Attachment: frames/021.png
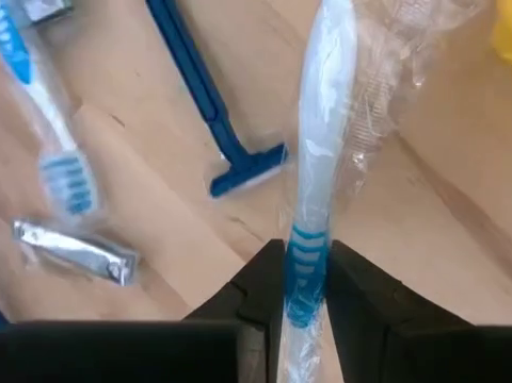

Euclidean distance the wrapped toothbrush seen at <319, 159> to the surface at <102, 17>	0.135 m
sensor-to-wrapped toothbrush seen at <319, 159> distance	0.091 m
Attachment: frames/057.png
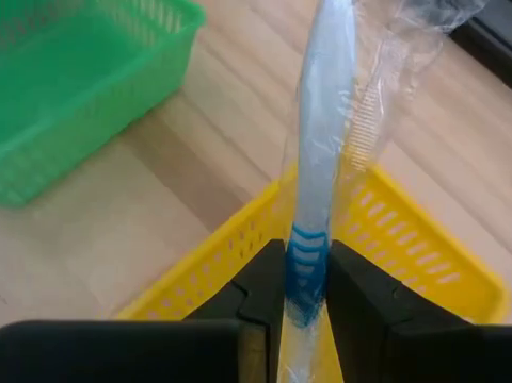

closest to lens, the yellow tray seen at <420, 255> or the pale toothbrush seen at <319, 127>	the pale toothbrush
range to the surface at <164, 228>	0.198 m
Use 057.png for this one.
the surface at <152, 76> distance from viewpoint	0.190 m
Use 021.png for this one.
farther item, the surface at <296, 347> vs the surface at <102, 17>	the surface at <102, 17>
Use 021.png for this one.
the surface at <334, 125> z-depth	0.092 m
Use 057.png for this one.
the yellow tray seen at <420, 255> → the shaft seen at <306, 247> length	0.105 m
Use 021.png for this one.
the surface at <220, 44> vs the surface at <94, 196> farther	the surface at <94, 196>
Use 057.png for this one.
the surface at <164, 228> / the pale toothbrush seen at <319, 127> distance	0.136 m
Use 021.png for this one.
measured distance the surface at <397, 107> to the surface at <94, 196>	0.152 m
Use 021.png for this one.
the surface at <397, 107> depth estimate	0.136 m
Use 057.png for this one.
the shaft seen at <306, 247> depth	0.092 m
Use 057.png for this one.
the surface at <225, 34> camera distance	0.264 m
